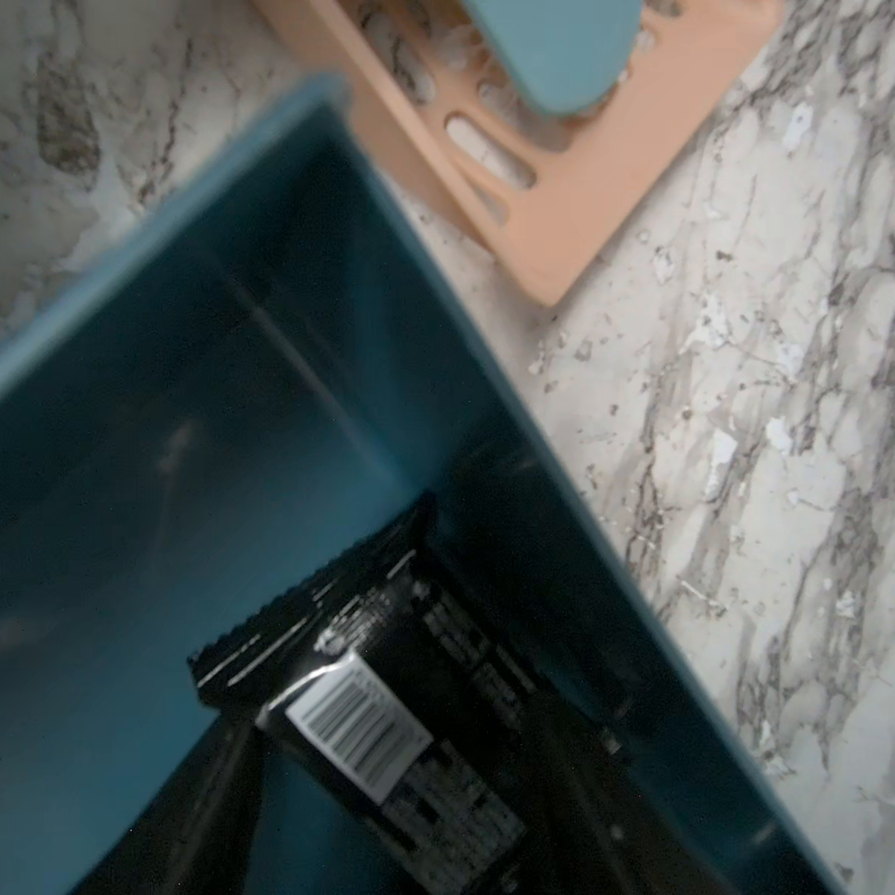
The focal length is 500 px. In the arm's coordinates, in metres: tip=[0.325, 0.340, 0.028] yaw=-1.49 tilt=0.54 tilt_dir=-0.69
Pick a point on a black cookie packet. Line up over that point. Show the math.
Black cookie packet: at (389, 698)
Where the gripper would land: (358, 687)
Gap right in the image ≈ -0.001 m
Gap up in the image ≈ 0.008 m, ignoring height (the point only appears below the landing spot because of the viewpoint)
Image right, in the arm's axes = (cos(yaw), sin(yaw)) = (cos(-1.49), sin(-1.49)) = (0.081, -0.997)
Image up, in the arm's axes = (-sin(yaw), cos(yaw)) = (0.997, 0.081)
Move = gap right × image right + gap up × image up = -0.001 × (0.081, -0.997) + 0.008 × (0.997, 0.081) = (0.008, 0.002) m
Goal = tip + move = (0.325, 0.340) + (0.008, 0.002) = (0.333, 0.342) m
Length of the move = √(0.008² + 0.002²) = 0.008 m
Lined up to begin with (within 0.02 m)? 0.008 < 0.02, so yes
